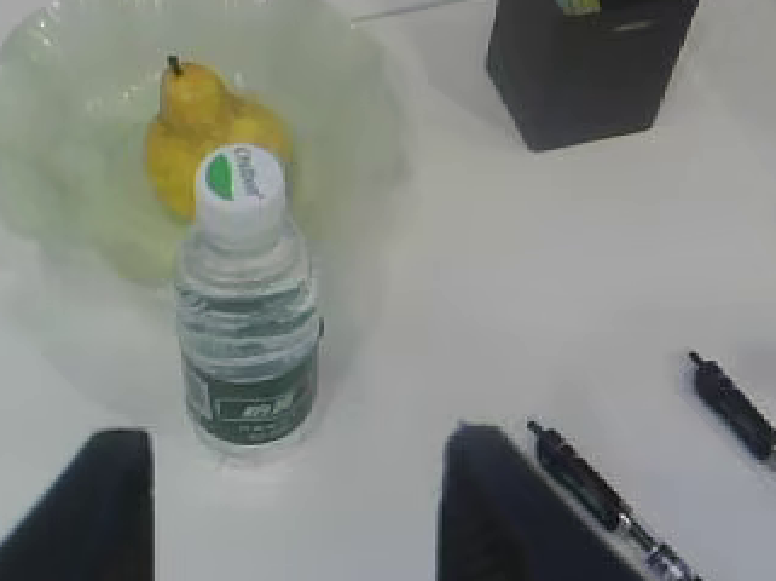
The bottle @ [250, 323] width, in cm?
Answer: 5.3 cm or so.
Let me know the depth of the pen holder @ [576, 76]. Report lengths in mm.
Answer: Its depth is about 606 mm.
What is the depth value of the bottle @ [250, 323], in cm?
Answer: Estimated at 44.5 cm.
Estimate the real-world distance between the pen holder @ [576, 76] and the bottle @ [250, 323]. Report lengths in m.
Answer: approx 0.254 m
